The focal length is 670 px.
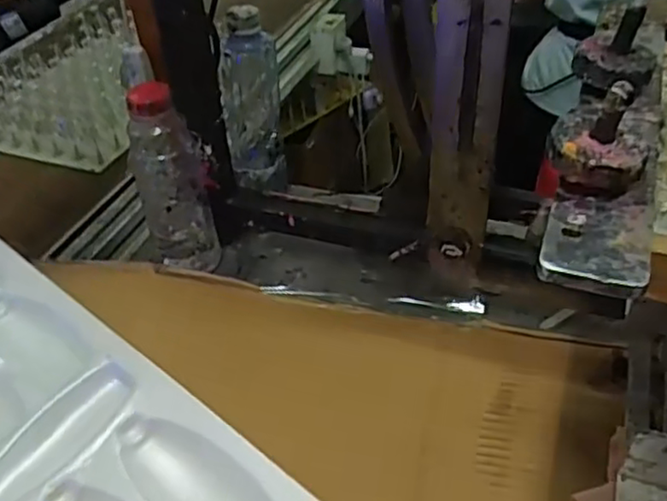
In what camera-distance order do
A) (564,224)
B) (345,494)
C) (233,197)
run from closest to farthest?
(564,224)
(345,494)
(233,197)

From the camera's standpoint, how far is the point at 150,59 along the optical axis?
60.1 cm

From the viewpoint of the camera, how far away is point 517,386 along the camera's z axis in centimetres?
55.4

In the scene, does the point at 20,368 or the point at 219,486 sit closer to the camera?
the point at 219,486

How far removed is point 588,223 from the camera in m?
0.219

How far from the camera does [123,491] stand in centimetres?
37.3

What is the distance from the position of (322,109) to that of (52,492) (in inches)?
46.62

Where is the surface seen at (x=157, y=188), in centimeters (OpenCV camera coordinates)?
(-16.4, -5.8, 62.7)

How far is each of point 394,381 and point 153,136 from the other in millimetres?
304

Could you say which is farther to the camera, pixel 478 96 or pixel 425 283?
pixel 425 283

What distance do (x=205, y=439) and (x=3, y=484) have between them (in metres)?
0.120

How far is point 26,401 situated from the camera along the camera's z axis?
42.5 cm

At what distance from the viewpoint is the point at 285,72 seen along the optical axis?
1217mm

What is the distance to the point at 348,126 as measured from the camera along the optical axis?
5.047 feet

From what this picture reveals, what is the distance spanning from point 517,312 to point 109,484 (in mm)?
401

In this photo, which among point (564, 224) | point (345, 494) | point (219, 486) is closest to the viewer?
point (564, 224)

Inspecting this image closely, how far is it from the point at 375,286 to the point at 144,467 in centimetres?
32.9

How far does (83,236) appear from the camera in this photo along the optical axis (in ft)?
2.675

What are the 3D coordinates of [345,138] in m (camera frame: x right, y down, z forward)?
(0.027, -0.255, 1.540)

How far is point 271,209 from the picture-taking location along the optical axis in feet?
2.238

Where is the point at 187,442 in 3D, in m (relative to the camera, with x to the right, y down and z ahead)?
(-0.084, 0.110, 0.387)

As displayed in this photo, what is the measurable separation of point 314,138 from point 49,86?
22.77 inches

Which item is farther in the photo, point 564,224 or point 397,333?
point 397,333
